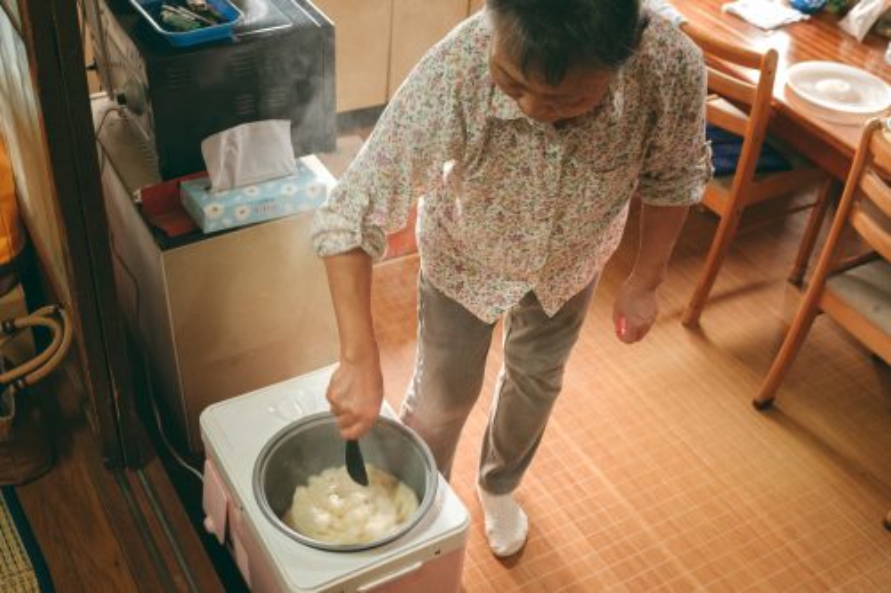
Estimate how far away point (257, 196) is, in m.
1.857
